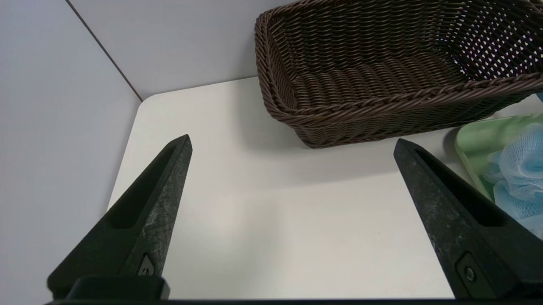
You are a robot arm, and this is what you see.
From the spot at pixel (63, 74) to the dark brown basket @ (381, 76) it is 16.1 inches.
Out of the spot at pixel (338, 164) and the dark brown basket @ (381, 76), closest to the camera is the spot at pixel (338, 164).
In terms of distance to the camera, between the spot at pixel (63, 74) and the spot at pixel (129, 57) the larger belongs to the spot at pixel (129, 57).
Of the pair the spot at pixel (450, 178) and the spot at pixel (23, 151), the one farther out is the spot at pixel (23, 151).
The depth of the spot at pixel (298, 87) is 15.7 inches.
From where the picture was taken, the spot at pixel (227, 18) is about 14.7 inches away.
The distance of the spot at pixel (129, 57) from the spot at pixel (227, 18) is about 6.4 inches.
